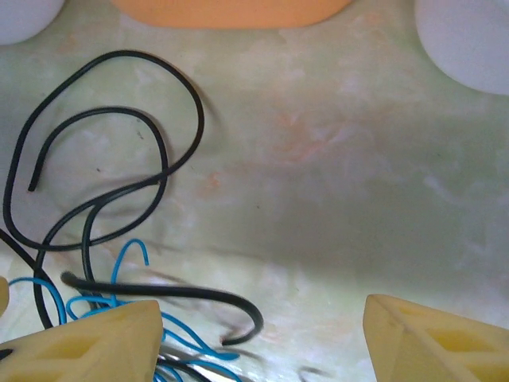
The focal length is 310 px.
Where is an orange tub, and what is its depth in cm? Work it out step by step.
Pixel: (180, 13)
Edges: (128, 14), (332, 14)
Size in the image = 332 - 128 = 204 px
True size: about 10.3 cm
Depth = focal length * true size / size in the image = 310 * 10.3 / 204 = 15.7 cm
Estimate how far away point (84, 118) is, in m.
0.174
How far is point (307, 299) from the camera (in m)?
0.149
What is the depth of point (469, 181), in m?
0.143
